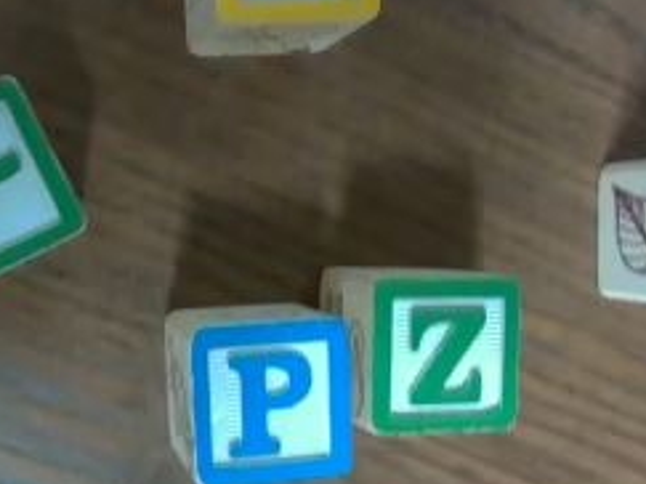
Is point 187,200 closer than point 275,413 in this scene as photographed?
No

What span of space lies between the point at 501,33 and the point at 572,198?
1.59 inches

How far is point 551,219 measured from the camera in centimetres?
21.0

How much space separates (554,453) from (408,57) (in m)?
0.10

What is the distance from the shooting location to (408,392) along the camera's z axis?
0.547 feet

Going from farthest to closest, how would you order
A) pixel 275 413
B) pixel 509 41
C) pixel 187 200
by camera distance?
pixel 509 41 → pixel 187 200 → pixel 275 413

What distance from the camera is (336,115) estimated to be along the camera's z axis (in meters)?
0.19

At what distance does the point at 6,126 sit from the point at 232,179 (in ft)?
0.18

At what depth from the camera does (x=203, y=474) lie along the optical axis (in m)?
0.15

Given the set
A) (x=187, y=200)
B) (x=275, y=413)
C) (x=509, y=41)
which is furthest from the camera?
(x=509, y=41)

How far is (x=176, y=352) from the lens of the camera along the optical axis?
0.17 m

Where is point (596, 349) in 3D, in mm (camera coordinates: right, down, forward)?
(62, 26, 215)

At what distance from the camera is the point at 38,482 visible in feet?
0.57

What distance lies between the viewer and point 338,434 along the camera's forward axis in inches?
6.38

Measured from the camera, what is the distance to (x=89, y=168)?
0.576 ft

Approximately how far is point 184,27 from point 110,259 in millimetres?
50

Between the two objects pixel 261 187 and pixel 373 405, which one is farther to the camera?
pixel 261 187

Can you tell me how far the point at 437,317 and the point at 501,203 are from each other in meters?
0.05

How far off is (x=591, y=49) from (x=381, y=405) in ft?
0.33

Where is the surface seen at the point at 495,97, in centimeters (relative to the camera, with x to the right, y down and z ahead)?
(3.6, -3.1, 20.5)

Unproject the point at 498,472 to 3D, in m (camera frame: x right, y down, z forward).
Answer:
(0.040, 0.054, 0.207)

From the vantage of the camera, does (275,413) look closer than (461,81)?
Yes

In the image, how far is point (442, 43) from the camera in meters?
0.20
